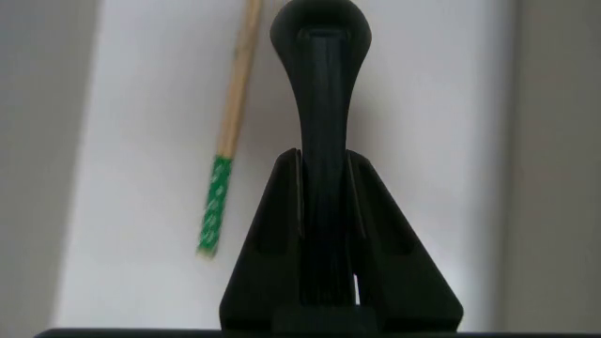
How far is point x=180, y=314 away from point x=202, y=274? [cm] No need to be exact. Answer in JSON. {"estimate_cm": 3}
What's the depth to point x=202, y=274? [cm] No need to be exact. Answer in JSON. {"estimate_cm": 23}
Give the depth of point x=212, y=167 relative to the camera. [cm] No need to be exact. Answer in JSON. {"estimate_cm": 24}
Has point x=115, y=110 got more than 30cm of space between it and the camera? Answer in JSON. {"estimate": false}
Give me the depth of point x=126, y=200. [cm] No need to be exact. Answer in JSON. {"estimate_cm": 24}
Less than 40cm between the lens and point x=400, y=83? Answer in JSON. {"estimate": true}
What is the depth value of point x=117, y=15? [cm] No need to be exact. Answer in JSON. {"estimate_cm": 24}
